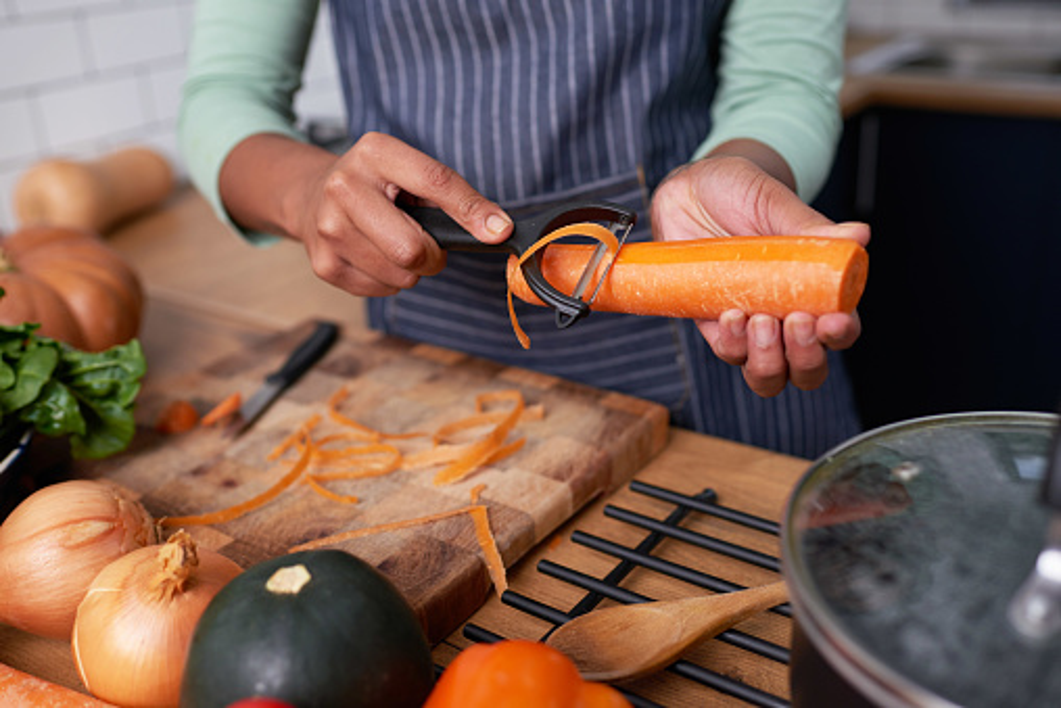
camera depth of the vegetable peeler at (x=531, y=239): 77.4 centimeters
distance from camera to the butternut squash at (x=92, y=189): 131.7 centimeters
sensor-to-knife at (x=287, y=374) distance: 96.7 centimeters
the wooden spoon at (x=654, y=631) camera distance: 68.1 centimeters
